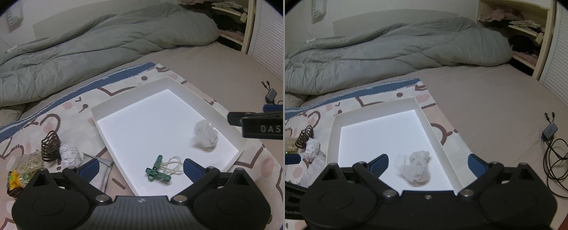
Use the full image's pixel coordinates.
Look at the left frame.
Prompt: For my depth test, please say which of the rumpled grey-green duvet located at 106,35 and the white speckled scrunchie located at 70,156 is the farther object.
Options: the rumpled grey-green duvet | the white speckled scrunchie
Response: the rumpled grey-green duvet

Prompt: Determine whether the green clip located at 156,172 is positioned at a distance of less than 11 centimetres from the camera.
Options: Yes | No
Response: No

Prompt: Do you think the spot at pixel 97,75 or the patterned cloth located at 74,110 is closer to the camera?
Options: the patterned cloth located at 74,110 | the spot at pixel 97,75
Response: the patterned cloth located at 74,110

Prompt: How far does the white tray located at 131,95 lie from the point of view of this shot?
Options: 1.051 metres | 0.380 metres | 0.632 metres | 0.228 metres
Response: 0.380 metres

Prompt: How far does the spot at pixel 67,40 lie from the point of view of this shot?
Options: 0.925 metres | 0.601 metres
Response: 0.601 metres

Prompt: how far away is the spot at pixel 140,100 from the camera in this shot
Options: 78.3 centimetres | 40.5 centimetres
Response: 40.5 centimetres

